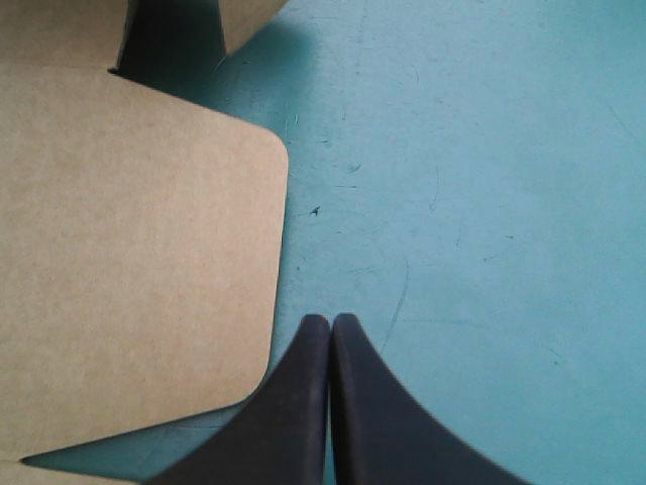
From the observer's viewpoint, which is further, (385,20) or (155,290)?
(385,20)

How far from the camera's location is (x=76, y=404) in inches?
8.37

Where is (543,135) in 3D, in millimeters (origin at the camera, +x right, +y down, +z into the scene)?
(126, -47, 286)

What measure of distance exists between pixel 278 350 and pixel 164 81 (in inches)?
6.39

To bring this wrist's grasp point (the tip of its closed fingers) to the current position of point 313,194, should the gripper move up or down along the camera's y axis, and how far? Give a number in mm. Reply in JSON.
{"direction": "up", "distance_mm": 45}

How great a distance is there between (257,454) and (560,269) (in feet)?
0.76

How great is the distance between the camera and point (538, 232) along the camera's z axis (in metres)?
0.26

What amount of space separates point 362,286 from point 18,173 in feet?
0.58

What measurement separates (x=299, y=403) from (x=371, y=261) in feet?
0.57

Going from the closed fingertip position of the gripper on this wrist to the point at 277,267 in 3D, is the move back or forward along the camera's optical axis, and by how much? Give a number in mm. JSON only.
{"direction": "forward", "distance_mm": 121}

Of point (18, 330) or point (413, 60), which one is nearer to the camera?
point (18, 330)

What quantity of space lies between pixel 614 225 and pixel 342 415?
0.24m

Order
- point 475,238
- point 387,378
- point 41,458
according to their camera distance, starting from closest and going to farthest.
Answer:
point 387,378, point 41,458, point 475,238

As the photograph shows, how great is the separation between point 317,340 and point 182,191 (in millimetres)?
170

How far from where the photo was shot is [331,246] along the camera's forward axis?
0.826 ft

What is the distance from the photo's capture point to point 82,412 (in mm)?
212

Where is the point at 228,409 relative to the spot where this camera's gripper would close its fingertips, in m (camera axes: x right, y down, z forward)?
(-0.042, 0.051, 0.097)

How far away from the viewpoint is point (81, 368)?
0.714ft

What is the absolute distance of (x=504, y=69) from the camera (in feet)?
0.99

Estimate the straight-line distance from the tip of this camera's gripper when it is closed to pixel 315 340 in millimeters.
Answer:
21

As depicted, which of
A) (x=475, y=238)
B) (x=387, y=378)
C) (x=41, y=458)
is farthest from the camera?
(x=475, y=238)

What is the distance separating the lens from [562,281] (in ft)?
0.83

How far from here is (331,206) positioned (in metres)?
0.26

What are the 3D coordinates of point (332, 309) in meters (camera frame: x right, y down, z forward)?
(0.005, 0.043, 0.239)

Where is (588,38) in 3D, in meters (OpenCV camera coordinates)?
(0.167, -0.113, 0.314)

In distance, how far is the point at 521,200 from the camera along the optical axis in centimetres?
26.9
